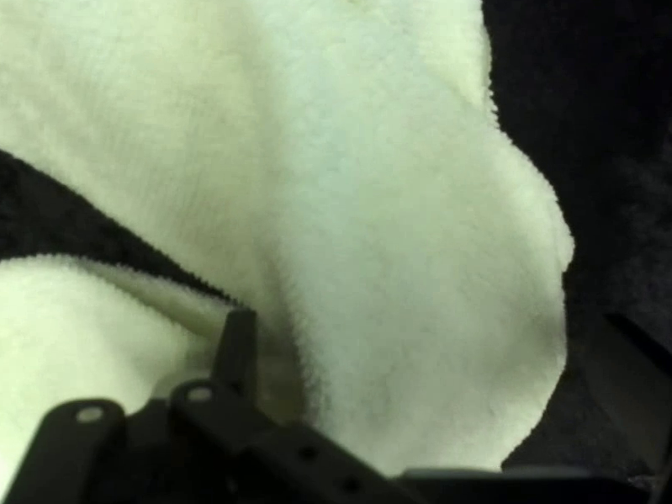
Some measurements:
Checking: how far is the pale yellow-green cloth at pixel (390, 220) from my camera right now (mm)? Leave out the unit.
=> 144
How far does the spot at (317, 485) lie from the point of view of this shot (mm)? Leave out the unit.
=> 84
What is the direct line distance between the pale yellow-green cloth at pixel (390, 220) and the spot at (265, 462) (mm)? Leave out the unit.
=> 71
